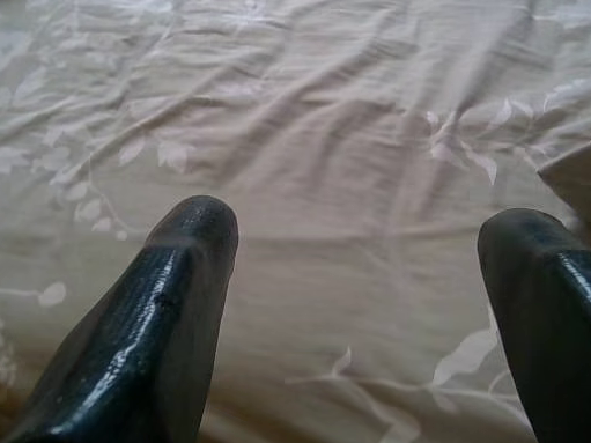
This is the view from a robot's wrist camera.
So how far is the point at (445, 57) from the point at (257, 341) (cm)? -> approx. 33.6 cm
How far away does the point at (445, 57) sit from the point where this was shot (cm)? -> approx. 45.8 cm
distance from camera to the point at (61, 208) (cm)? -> approx. 40.0 cm
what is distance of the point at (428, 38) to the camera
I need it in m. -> approx. 0.475 m
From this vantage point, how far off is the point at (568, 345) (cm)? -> approx. 6.6 cm
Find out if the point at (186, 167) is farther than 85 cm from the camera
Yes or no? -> no
